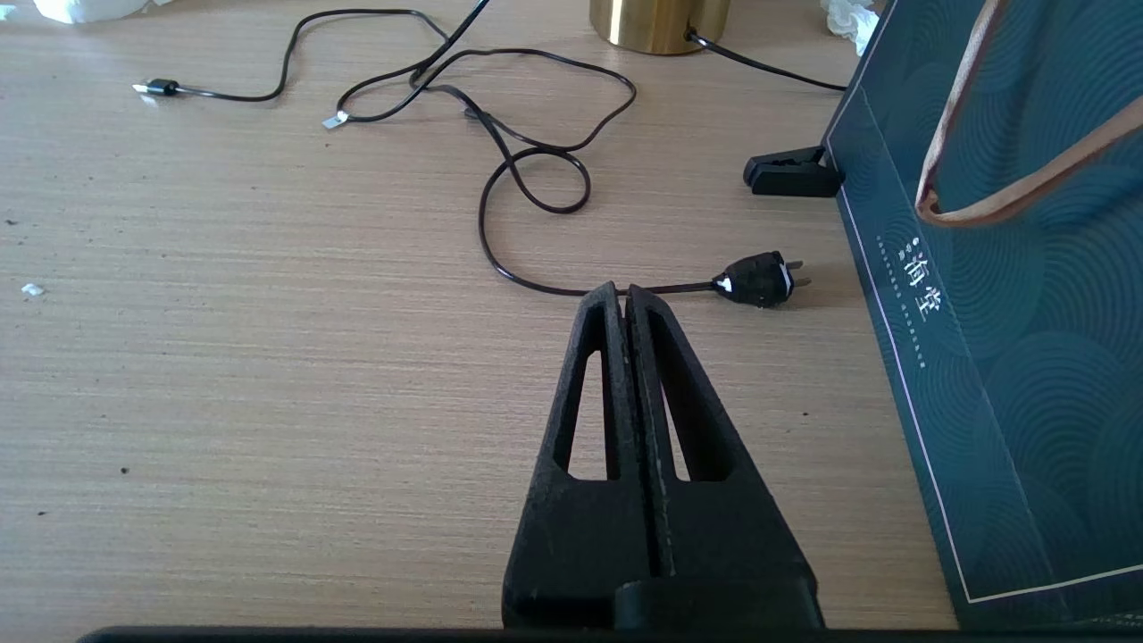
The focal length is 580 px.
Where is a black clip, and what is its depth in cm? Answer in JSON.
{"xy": [789, 171], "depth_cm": 42.0}
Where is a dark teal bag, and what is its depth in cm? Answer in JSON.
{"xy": [1009, 269], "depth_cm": 25.8}
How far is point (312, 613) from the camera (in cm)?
25.7
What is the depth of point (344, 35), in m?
0.509
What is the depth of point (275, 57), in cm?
48.6
